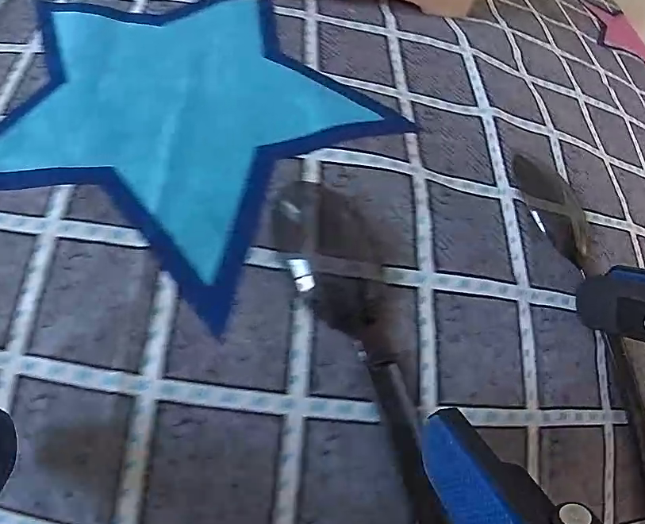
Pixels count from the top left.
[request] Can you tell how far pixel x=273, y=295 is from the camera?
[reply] 5.5 inches.
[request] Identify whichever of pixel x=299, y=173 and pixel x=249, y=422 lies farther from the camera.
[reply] Pixel x=299, y=173.
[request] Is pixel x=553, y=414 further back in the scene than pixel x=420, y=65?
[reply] No.
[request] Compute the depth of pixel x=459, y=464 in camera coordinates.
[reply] 3.8 inches.
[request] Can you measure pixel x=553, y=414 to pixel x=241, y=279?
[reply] 4.4 inches.
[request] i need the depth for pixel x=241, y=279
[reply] 5.5 inches.
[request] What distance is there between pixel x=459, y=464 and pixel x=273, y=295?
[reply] 2.8 inches.
